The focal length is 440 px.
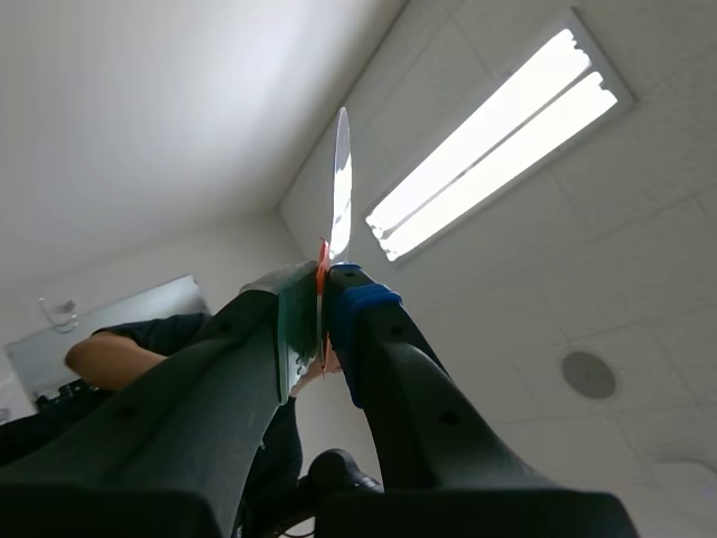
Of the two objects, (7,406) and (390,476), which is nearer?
(390,476)

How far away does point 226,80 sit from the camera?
1.382m

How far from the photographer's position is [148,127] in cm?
139.8

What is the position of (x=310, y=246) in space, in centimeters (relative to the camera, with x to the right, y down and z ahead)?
(-30.8, -11.6, 248.1)

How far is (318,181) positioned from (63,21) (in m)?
1.345

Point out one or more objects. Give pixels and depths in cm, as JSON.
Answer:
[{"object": "two-tube lamp", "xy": [493, 147], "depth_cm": 144.7}]

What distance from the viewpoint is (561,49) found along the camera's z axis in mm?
1192

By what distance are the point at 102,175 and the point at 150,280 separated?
0.812 m

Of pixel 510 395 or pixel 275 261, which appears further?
pixel 275 261

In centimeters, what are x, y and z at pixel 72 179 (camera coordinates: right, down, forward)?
(-98.0, -29.0, 144.7)

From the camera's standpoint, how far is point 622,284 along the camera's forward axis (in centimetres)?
133.7

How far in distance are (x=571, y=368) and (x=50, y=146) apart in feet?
6.050

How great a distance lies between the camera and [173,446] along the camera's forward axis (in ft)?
0.197

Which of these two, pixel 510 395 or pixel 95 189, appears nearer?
pixel 95 189

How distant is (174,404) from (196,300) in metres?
2.410

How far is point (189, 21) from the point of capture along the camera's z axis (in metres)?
1.108

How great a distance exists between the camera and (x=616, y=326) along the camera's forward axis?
4.595 ft

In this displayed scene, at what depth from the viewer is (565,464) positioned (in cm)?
178.0
